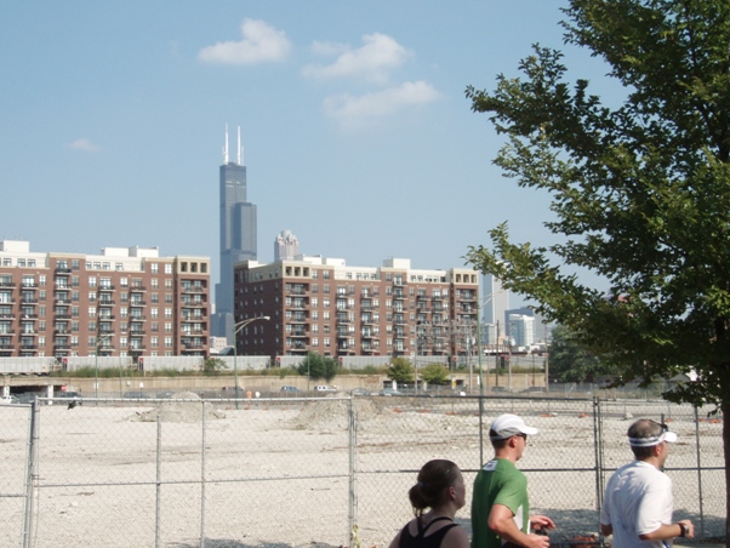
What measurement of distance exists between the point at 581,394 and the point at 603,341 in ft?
233

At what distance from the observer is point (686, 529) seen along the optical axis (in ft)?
19.2

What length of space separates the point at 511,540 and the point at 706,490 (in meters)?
18.2

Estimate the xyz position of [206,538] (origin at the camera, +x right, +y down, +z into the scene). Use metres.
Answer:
(-2.49, 4.17, 14.25)

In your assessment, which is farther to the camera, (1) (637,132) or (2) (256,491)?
(2) (256,491)

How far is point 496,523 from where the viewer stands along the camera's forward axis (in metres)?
5.24

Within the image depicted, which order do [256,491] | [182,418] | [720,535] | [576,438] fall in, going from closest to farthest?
[720,535], [256,491], [576,438], [182,418]

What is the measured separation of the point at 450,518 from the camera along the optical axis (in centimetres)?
495

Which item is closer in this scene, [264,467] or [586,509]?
[586,509]

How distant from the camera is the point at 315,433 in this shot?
41299 mm

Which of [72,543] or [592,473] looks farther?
[592,473]

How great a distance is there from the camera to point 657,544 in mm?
5798

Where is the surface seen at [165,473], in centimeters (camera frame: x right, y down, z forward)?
(-547, 547, 2480)

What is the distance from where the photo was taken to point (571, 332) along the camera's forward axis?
11.3 meters

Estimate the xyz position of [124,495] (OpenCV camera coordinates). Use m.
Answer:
(-5.46, 5.02, 20.53)

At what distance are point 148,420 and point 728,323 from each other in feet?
149

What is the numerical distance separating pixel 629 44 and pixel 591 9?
826 mm

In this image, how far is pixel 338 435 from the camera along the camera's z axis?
39.5m

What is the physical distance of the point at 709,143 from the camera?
10187 mm

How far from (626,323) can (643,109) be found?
8.94 ft

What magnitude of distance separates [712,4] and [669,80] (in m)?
1.00

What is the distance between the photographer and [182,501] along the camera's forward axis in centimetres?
1925

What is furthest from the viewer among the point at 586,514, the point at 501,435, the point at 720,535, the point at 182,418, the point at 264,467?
the point at 182,418
